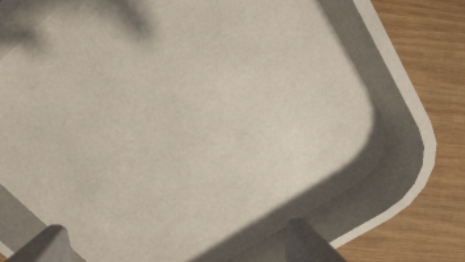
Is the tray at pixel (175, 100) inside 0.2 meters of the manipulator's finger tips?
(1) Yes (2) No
(1) Yes

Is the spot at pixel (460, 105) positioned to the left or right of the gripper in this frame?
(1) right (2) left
(1) right

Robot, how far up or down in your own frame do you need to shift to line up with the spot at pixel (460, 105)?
up by 0.012 meters

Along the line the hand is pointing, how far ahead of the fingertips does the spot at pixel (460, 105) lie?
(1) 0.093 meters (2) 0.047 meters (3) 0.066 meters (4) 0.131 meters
(4) 0.131 meters

